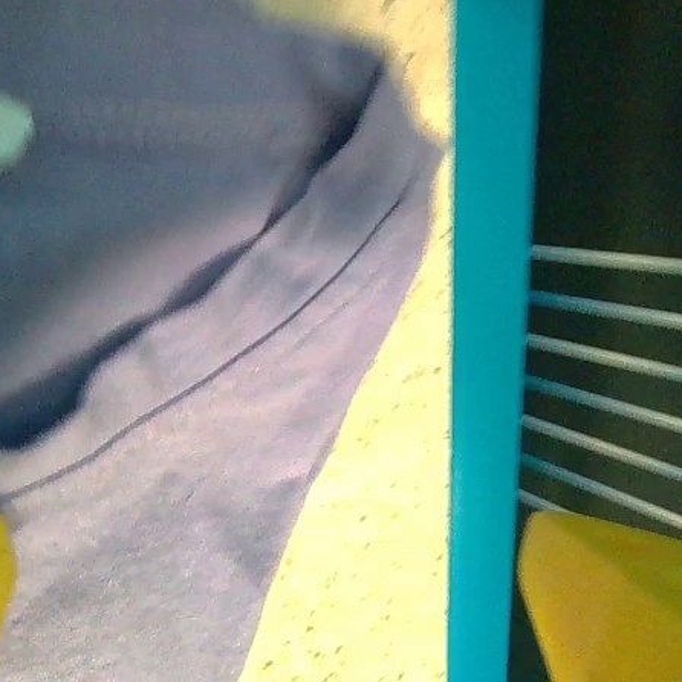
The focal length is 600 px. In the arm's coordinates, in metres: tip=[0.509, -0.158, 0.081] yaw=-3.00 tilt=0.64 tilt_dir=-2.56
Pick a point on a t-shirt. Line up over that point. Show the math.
T-shirt: pixel (110, 341)
Spot straight below the gripper: (121, 426)
Offset right in the image ≈ -0.001 m
Offset up in the image ≈ 0.021 m
Image right, in the arm's axes = (cos(yaw), sin(yaw)) = (cos(-3.00), sin(-3.00)) = (-0.990, -0.141)
Image up, in the arm's axes = (-sin(yaw), cos(yaw)) = (0.141, -0.990)
Move = offset right * image right + offset up * image up = -0.001 * (-0.990, -0.141) + 0.021 * (0.141, -0.990) = (0.004, -0.021) m
New position = tip + move = (0.509, -0.158) + (0.004, -0.021) = (0.513, -0.179) m
Length of the move = sqrt(0.004^2 + (-0.021)^2) = 0.021 m
Already lined up (within 0.02 m)? 0.021 >= 0.02, so no
